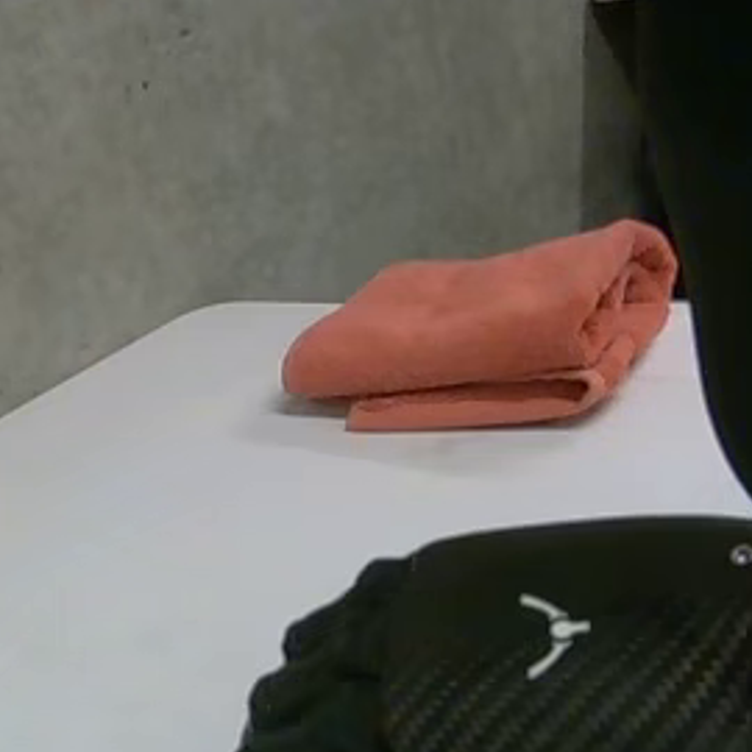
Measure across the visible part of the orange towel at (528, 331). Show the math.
Actual span ≈ 24.6 cm
Opposite edges: (285, 378), (665, 305)
Span in the image = sqrt((665 - 285)^2 + (378 - 305)^2) = 387 px
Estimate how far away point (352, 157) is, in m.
1.22
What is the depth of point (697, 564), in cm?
24.0
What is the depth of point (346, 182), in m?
1.22
